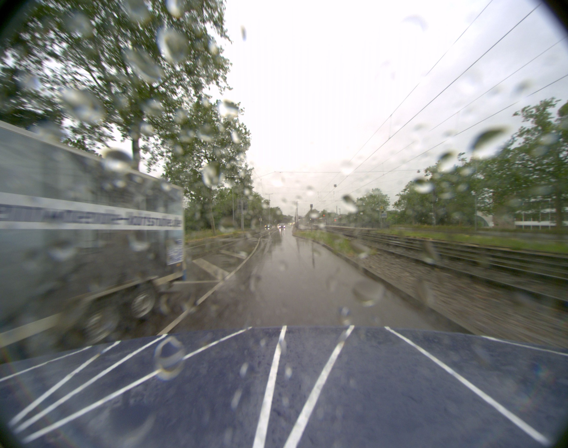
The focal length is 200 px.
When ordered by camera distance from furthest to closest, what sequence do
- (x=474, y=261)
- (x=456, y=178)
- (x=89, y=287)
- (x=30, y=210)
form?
(x=456, y=178) > (x=474, y=261) > (x=89, y=287) > (x=30, y=210)

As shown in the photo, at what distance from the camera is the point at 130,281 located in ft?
11.0

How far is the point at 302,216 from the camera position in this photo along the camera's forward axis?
51676mm

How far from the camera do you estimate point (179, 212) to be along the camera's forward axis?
188 inches

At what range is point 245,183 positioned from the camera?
24359 millimetres

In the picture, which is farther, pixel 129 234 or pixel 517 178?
pixel 517 178

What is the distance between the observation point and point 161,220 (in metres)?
4.21

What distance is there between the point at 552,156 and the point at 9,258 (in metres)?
33.2

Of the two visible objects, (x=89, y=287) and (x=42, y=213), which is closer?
(x=42, y=213)

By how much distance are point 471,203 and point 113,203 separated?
42739 millimetres

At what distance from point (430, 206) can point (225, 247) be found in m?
55.8

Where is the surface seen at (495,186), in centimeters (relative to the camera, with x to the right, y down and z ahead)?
(2945, -558, 2787)

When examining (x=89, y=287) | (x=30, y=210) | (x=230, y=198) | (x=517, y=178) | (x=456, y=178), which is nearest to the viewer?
(x=30, y=210)

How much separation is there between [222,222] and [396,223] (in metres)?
49.7

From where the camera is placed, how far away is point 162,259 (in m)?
4.17

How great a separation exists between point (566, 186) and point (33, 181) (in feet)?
108

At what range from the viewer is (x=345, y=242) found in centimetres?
1150

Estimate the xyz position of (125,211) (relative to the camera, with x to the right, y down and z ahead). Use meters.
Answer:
(-2.64, -0.24, 3.30)

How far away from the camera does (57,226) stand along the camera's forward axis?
236cm

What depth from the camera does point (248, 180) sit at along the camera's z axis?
2493 cm

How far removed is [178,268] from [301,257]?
18.7ft

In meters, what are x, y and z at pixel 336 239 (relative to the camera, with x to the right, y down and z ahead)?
(3.43, 0.88, 13.36)

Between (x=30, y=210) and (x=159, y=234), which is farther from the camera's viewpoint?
(x=159, y=234)
